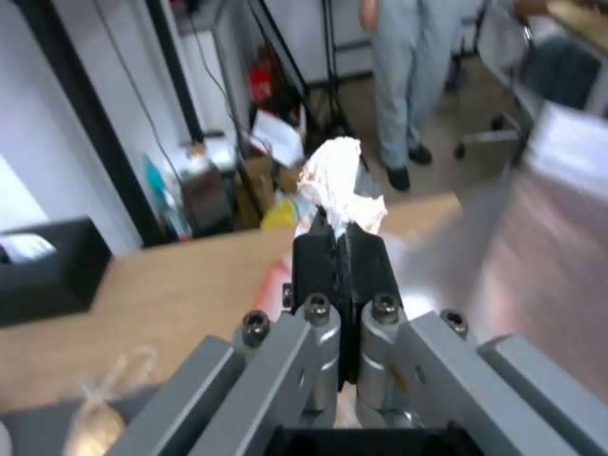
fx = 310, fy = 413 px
**Does the surface at (585, 51) appear deeper in the image than the surface at (234, 270)? Write 1 for yes and 0 for no.**
1

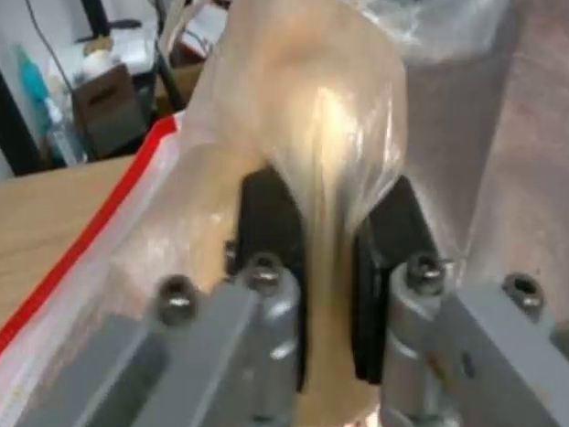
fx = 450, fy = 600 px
**Does the surface at (47, 249) appear deeper in the image than the surface at (217, 88)? Write 1 for yes and 0 for no.**
1

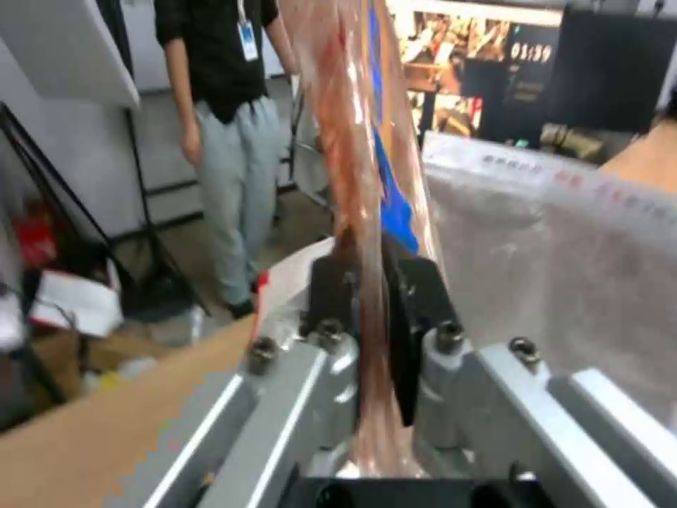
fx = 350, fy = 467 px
**Does the surface at (173, 238) appear deeper in the image than the surface at (493, 71)? Write 1 for yes and 0 for no.**
1

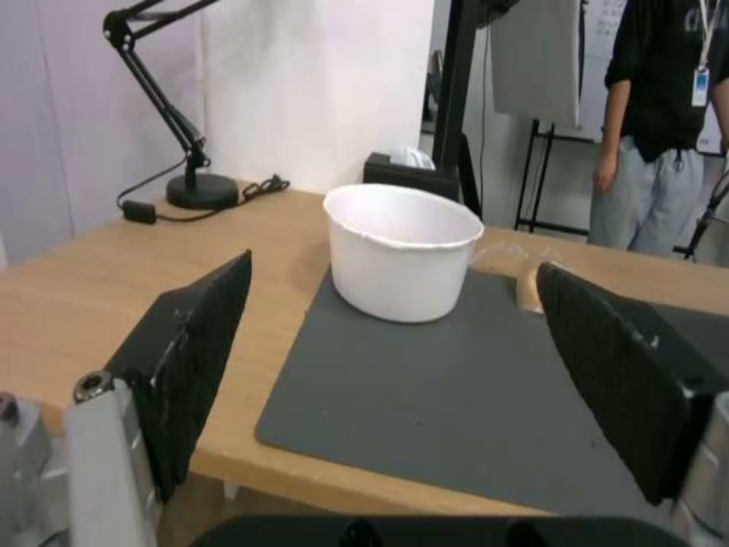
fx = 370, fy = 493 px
**Does the surface at (640, 139) appear deeper in the image than the surface at (146, 420)? Write 1 for yes and 0 for no.**
1

